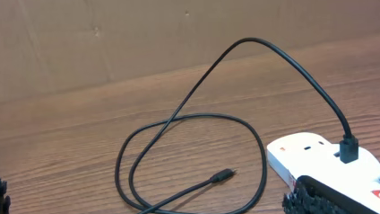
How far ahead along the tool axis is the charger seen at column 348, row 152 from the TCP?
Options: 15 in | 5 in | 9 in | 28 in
5 in
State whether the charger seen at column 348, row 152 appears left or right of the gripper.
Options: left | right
right
